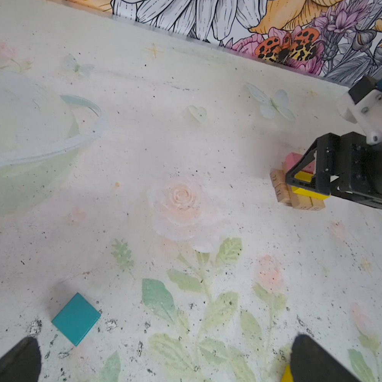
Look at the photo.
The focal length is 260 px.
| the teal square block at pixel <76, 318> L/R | left |
